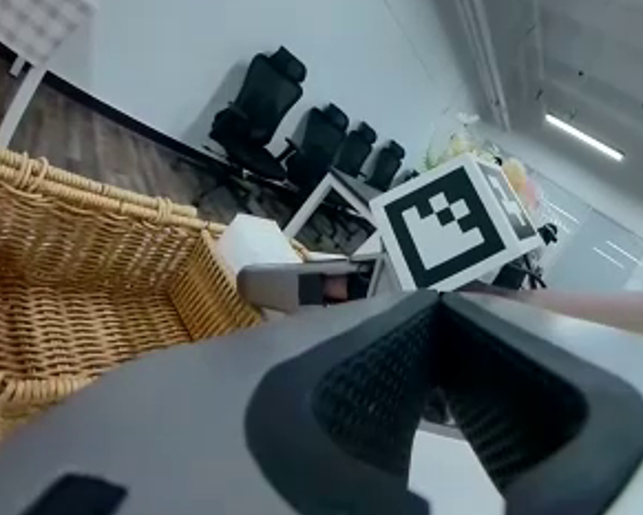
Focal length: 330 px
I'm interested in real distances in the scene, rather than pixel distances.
The straight-line distance between the spot at <239, 299> and the spot at <593, 222> is 538 cm.
The distance between the lens and the spot at <370, 104> is 319 cm.
The distance between the lens and the spot at <593, 222> is 389 cm.
Between the spot at <487, 5> and the spot at <239, 60>, the object deeper in the scene is the spot at <487, 5>.
